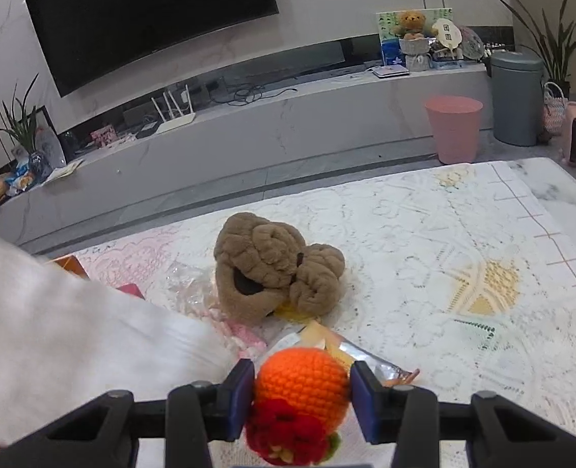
Is the grey bin seen at (516, 99) nearer to the camera than the orange crocheted ball seen at (302, 382), or the other way round? Answer: the orange crocheted ball
I'd like to know which is nearer the camera: the surface at (379, 8) or the surface at (27, 240). Answer: the surface at (379, 8)
For the surface at (515, 298) and the pink bin seen at (455, 130), which is farther from the camera? Answer: the pink bin seen at (455, 130)
Out of the brown plush toy seen at (274, 267) and the surface at (575, 110), which is closer in? Answer: the brown plush toy seen at (274, 267)
Could you estimate how far the surface at (488, 80) is from the camera in centimetres? Answer: 146 centimeters
I need to know: is the surface at (264, 203) nearer the camera than the surface at (153, 177) is? Answer: yes
